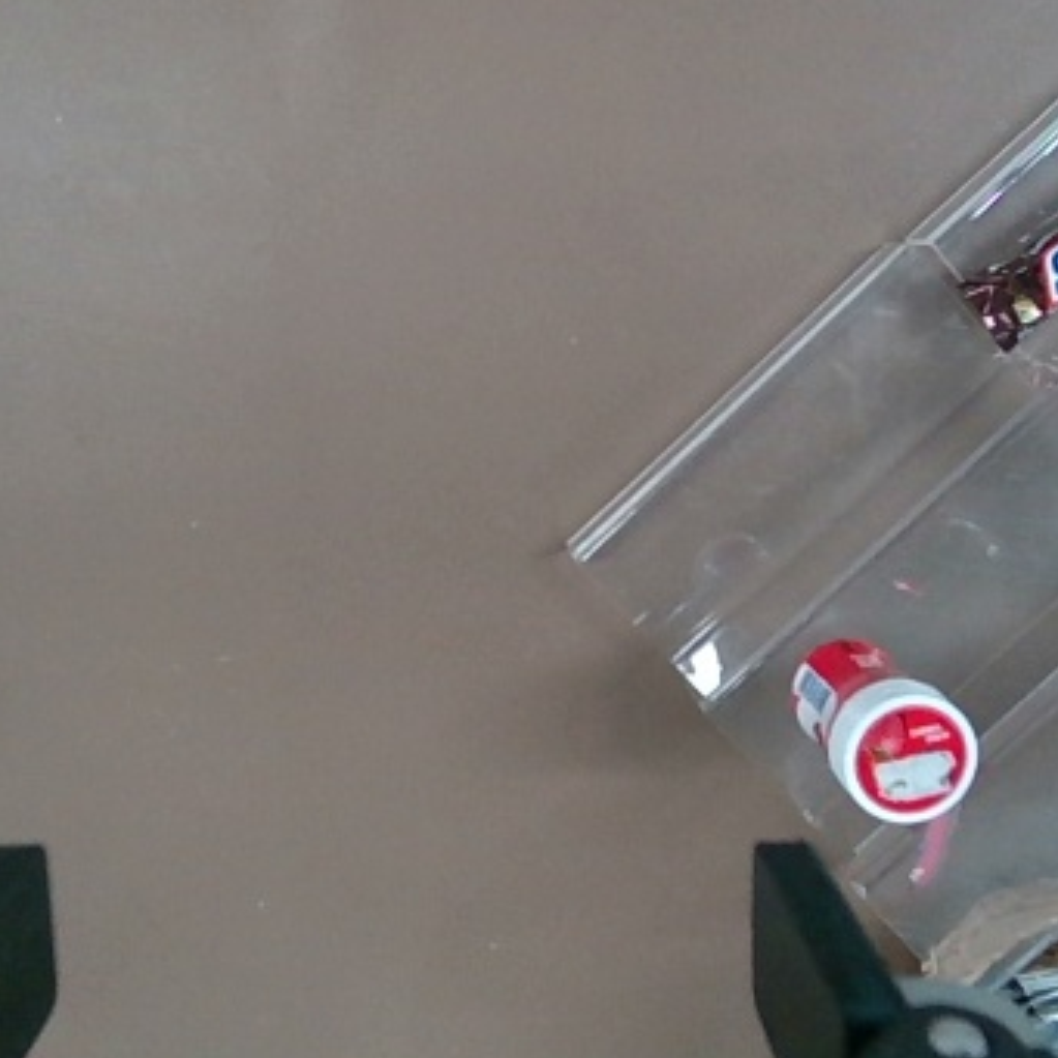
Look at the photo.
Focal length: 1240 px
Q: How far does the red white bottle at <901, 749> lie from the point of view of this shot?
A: 45.2 cm or so.
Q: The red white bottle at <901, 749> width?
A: I'd estimate 4.8 cm.
